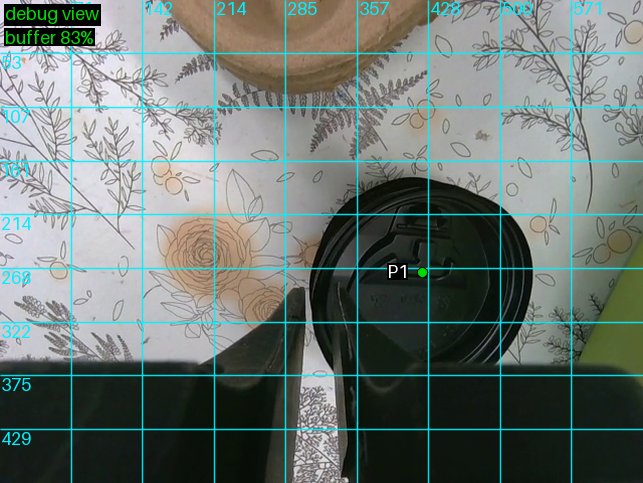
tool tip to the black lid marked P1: 51 mm
